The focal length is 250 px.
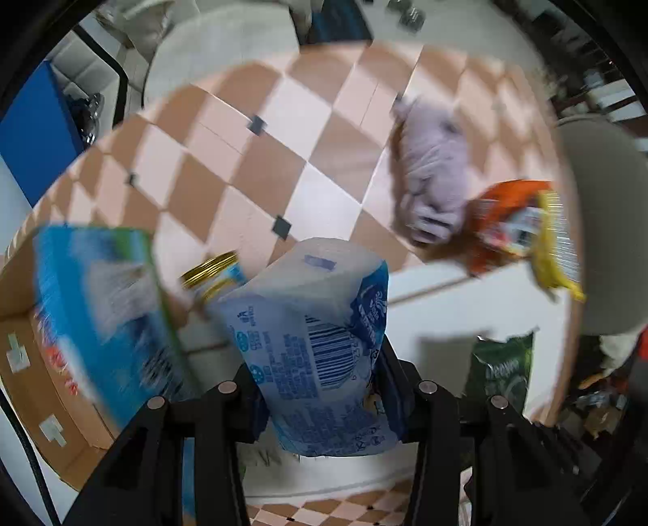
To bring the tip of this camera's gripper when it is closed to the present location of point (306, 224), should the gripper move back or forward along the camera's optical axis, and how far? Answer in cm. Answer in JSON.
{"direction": "forward", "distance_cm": 4.0}

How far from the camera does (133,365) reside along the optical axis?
11.7cm

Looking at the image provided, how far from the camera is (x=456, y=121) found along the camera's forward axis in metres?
0.165

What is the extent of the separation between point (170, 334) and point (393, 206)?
20.0 cm

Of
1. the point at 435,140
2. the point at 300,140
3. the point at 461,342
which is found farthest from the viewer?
the point at 461,342

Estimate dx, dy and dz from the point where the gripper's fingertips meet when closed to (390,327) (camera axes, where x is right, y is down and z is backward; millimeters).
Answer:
(50, 7, -54)

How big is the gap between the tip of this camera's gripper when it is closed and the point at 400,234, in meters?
0.096

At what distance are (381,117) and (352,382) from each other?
0.183 m

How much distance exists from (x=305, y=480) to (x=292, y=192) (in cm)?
28.6

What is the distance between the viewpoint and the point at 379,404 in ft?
0.291

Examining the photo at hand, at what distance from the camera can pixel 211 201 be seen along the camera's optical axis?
16.3cm

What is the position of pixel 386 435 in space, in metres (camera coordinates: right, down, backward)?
(0.026, 0.070, -0.088)

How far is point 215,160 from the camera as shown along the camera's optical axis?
0.521ft

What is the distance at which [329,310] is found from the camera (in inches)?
2.87

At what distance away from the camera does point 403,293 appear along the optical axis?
0.182 m

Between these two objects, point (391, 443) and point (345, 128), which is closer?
point (391, 443)

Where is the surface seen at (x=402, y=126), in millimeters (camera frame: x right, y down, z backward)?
(61, -116, -164)

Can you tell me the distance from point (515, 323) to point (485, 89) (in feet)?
0.803

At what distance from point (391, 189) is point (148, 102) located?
23.2 centimetres

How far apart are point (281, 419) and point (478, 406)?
0.075 m

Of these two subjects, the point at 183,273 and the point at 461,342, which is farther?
the point at 461,342

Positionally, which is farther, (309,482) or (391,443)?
(309,482)

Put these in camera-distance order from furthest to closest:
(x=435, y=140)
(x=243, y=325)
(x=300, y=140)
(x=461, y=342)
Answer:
(x=461, y=342) → (x=300, y=140) → (x=435, y=140) → (x=243, y=325)

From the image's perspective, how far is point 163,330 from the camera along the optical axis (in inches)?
6.37

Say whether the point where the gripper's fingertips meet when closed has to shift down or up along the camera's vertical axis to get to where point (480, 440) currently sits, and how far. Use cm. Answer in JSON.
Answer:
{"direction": "down", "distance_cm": 1.8}

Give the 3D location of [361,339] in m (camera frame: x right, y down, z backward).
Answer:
(0.011, 0.021, -0.077)

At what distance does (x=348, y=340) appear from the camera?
7.5 cm
